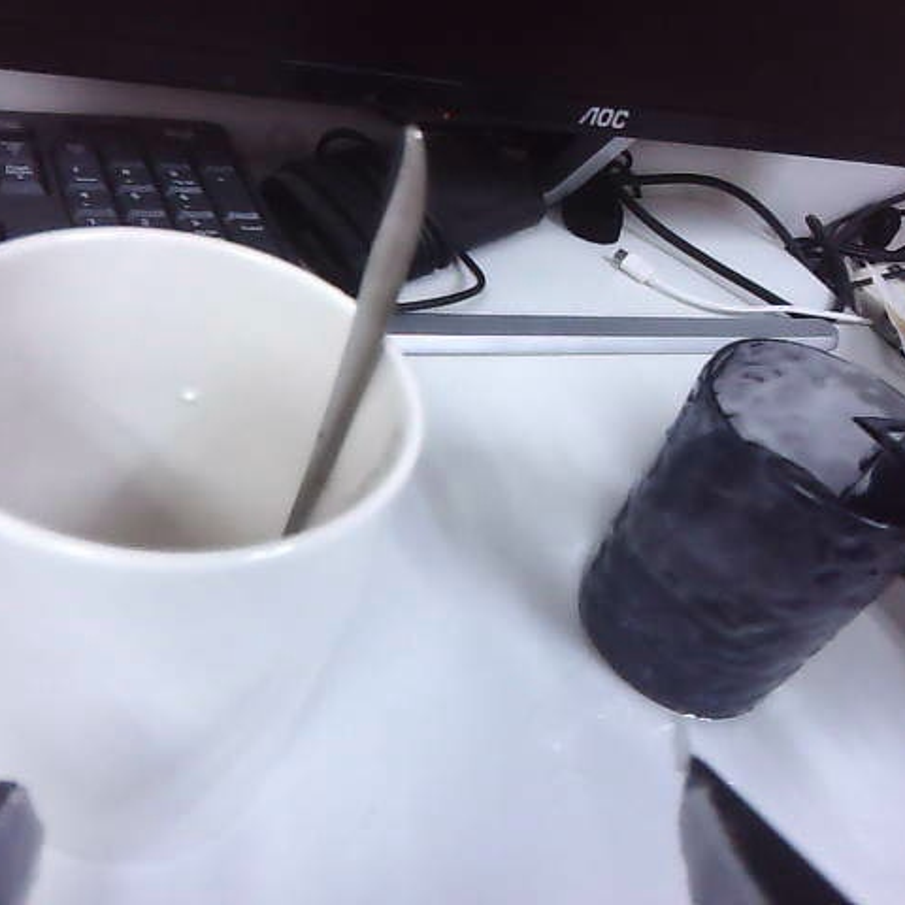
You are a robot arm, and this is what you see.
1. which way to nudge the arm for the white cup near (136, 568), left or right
left
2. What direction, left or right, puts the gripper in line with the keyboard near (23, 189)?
left
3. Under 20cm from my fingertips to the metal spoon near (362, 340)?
yes
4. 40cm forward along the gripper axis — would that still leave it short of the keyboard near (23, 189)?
no
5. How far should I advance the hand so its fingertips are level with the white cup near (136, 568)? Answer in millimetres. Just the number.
27
